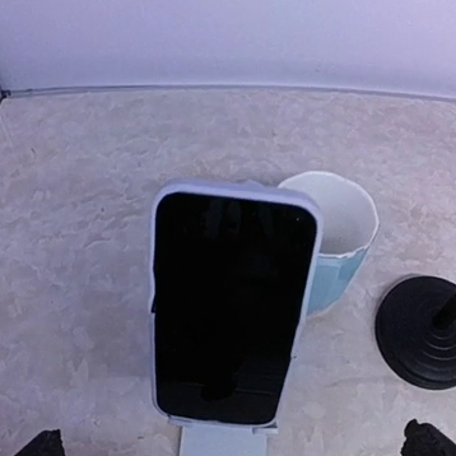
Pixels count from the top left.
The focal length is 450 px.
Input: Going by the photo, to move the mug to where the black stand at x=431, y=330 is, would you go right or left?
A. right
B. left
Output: A.
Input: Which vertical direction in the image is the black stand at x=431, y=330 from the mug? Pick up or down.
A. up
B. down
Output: B.
